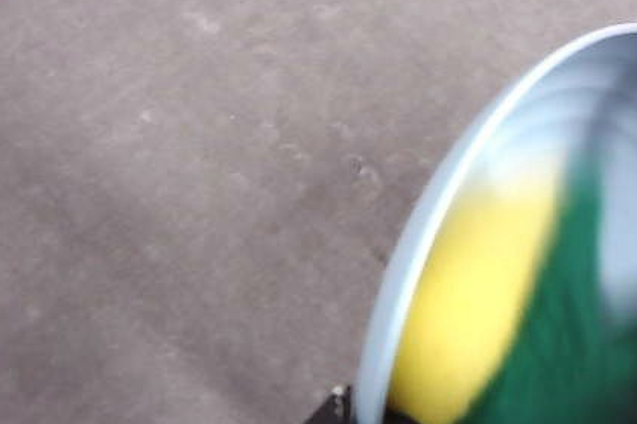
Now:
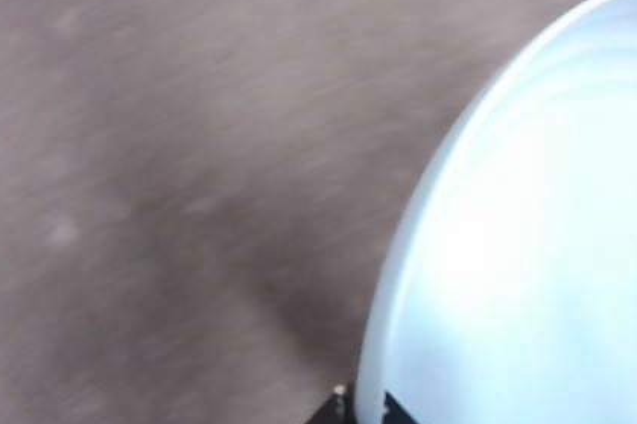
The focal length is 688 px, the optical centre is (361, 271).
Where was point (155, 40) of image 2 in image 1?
out of view
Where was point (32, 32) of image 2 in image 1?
out of view
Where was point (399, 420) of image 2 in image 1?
on the gripper
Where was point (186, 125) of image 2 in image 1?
out of view
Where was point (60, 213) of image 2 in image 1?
out of view
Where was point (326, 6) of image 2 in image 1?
out of view
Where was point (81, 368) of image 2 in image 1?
out of view
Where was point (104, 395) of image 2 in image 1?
out of view
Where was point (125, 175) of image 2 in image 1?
out of view
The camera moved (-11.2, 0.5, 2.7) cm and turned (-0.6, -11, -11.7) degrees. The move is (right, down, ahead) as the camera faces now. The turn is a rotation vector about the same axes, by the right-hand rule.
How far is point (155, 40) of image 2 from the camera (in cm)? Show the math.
Same point in image 1: out of view, so can't triangulate
Depth ≈ 39.8 cm
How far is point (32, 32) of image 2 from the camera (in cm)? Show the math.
Same point in image 1: out of view, so can't triangulate
Depth ≈ 39.5 cm
